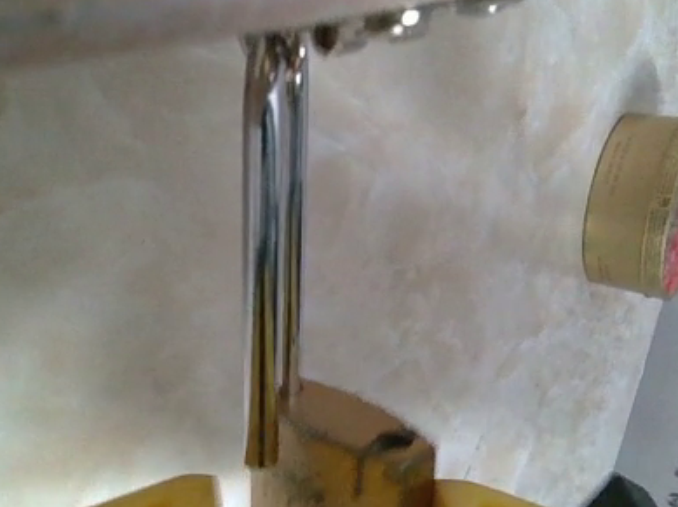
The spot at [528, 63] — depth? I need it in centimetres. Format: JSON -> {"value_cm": 26.2}
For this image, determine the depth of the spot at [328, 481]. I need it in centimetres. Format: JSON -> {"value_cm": 9.3}
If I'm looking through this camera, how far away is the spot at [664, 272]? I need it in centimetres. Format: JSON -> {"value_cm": 35.1}
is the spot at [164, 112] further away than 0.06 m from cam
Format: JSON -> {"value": true}
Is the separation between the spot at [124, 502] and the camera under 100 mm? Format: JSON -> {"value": true}
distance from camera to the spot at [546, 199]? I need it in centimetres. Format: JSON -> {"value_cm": 30.7}
